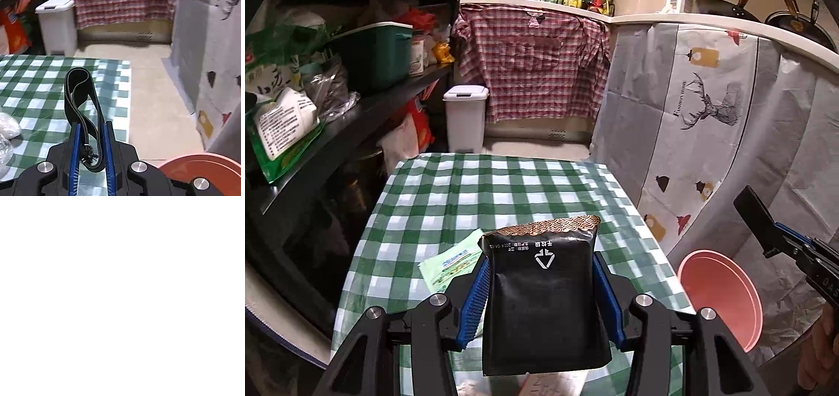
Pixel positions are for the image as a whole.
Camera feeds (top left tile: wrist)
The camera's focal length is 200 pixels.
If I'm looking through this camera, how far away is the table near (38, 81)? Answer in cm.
46.1 cm
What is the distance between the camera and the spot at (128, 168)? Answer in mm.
83 mm
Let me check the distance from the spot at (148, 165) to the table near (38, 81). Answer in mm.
436 mm
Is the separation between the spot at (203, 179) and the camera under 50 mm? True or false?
false
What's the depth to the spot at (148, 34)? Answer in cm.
134.4 cm
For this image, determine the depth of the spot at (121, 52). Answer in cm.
127.7 cm
